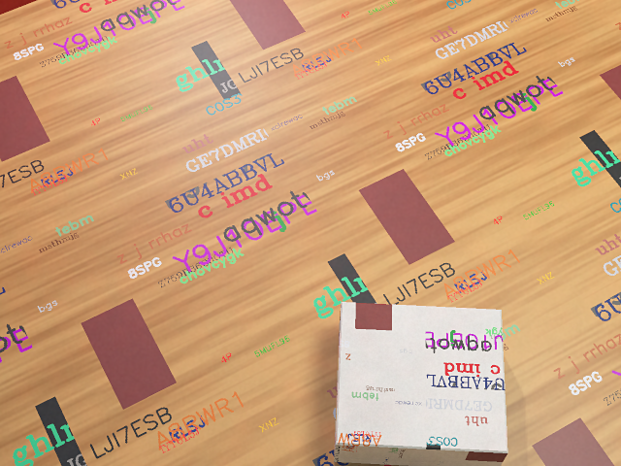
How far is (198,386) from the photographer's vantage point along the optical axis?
0.52 metres

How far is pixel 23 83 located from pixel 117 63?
0.187 ft

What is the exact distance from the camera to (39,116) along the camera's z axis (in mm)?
601

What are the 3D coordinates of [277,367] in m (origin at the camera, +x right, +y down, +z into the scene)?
(-0.017, 0.069, 0.525)

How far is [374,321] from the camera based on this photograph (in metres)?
0.51

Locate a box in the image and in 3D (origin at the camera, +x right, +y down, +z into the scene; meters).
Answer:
[420,385], at (0.053, 0.073, 0.490)

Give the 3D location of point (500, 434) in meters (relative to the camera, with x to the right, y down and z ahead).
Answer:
(0.089, 0.094, 0.479)

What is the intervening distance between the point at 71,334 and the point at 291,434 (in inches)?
5.00

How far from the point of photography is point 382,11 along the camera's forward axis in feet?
2.11

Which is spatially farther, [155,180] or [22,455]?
[155,180]

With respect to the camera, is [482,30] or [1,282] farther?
[482,30]

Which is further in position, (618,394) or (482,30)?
(482,30)

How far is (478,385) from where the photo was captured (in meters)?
0.49

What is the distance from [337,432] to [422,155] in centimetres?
18.4

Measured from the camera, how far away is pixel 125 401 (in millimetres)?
516

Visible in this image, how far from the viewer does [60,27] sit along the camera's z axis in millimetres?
633

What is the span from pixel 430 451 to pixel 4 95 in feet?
1.07

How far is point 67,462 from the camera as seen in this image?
1.641 ft
